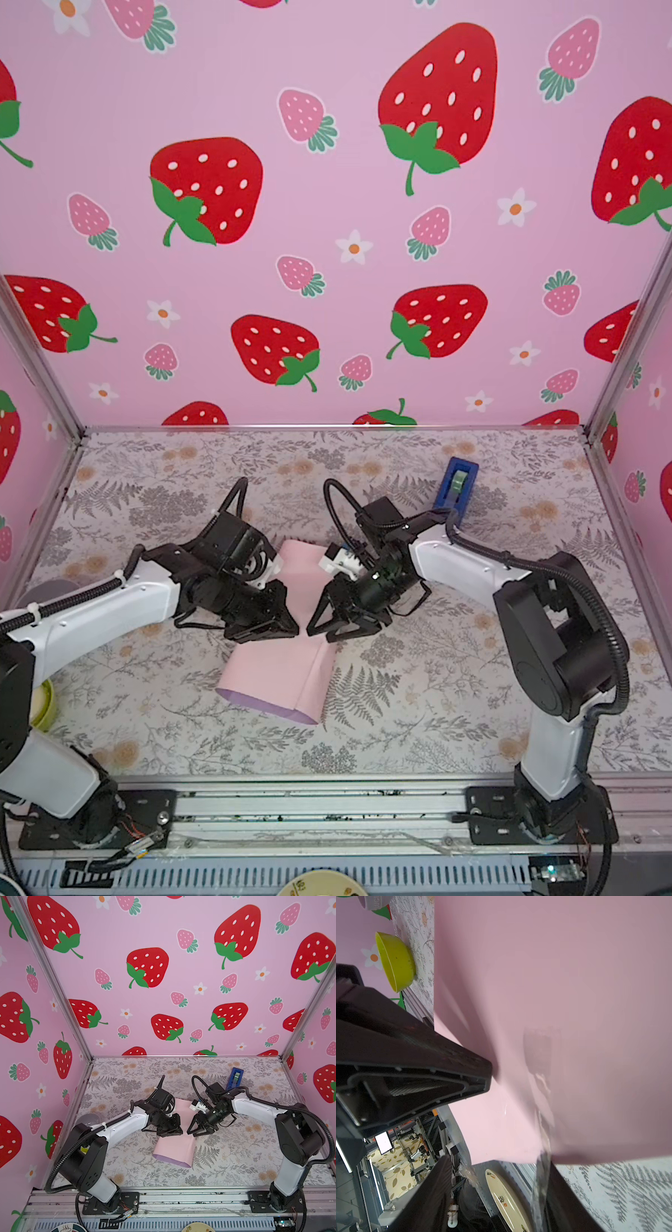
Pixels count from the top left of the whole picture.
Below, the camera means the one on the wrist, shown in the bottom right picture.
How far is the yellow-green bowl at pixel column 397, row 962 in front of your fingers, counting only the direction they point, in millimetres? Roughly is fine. Roughly 365 mm.
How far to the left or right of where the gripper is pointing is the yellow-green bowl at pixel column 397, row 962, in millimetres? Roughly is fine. 192 mm left.
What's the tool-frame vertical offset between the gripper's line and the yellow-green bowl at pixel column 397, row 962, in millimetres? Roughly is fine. 79 mm up.
